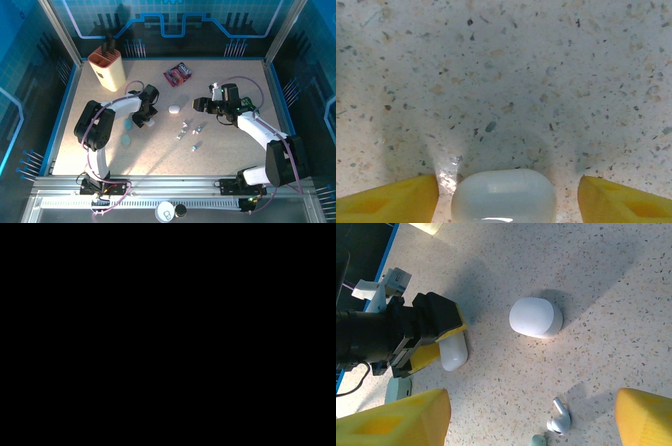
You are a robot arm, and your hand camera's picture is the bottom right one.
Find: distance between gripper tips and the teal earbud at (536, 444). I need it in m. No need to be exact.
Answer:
0.16 metres
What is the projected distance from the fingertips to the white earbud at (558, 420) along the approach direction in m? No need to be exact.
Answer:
0.08 metres
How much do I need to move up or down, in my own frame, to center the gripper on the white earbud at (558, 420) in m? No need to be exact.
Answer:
0.11 metres down
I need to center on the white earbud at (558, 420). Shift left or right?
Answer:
right
